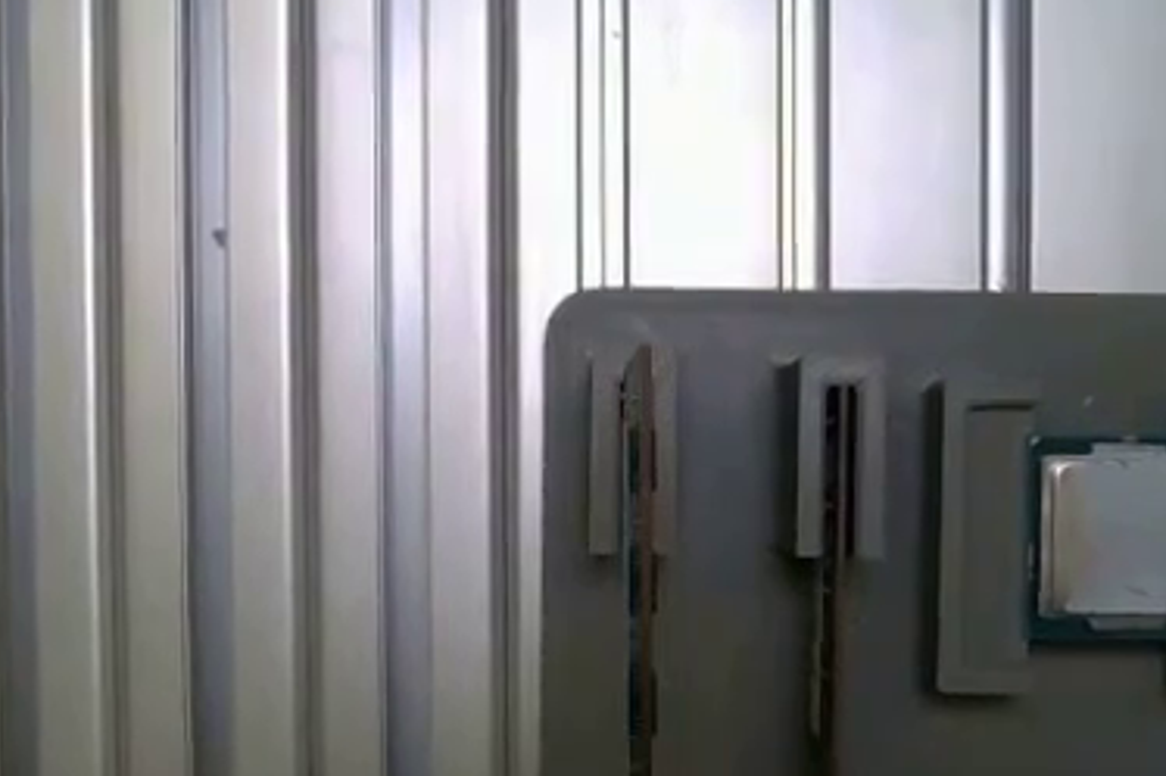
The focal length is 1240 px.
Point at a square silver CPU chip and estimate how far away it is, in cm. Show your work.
Location: (1127, 515)
Opposite edges: (1130, 440), (1130, 634)
Size in pixels = 634 − 440 = 194 px
True size ≈ 3.5 cm
Depth = focal length × true size ÷ size in pixels = 1240 × 3.5 ÷ 194 = 22.4 cm
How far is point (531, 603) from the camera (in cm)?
24.1
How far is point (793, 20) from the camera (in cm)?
23.9
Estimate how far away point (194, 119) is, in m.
0.243
